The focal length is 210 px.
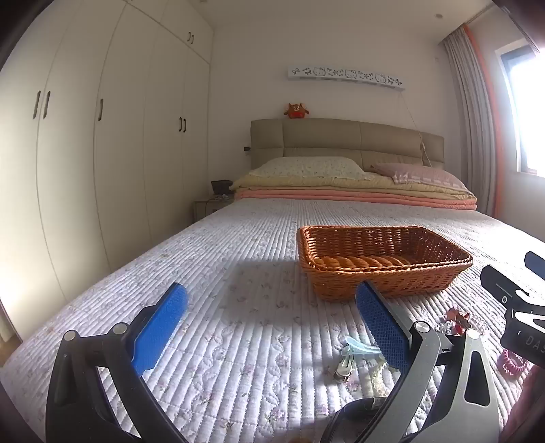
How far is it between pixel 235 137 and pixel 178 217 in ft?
3.06

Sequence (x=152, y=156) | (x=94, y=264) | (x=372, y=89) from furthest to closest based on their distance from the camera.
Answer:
1. (x=372, y=89)
2. (x=152, y=156)
3. (x=94, y=264)

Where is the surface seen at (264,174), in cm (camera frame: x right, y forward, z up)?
(-4.7, 123.1, 30.3)

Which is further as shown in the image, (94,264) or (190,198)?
(190,198)

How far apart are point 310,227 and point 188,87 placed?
180.2cm

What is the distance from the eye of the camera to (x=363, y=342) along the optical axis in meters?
0.18

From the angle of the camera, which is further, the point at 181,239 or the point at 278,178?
the point at 278,178

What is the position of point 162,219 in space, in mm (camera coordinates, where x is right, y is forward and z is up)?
(-791, 1374, 39)

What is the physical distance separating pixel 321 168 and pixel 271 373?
118.5 cm

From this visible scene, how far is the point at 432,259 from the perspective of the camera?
1.028 ft

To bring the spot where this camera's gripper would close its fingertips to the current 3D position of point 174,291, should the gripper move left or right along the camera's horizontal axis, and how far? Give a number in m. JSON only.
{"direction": "left", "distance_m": 0.051}

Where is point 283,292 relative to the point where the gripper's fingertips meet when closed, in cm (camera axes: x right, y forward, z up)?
(1.7, 16.2, -6.2)

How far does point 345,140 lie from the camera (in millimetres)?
1577

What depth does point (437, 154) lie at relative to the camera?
1.44 m

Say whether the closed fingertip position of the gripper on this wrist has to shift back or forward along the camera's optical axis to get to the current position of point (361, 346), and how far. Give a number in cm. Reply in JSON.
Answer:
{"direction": "forward", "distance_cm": 5.0}

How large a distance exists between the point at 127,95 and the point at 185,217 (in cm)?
110.4

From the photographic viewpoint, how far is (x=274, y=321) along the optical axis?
0.761 feet

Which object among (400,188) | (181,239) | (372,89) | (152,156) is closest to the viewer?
(181,239)

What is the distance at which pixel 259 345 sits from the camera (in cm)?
19.5

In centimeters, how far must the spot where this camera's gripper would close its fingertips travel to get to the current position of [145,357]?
8.8

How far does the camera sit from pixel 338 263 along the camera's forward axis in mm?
345

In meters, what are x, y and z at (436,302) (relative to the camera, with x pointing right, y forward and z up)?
(0.245, 0.227, -0.115)

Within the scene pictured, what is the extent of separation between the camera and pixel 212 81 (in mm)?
1750

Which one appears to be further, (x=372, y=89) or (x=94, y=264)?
(x=372, y=89)

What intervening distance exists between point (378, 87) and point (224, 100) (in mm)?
1522

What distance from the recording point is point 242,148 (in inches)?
74.90

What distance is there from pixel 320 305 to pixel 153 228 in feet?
4.40
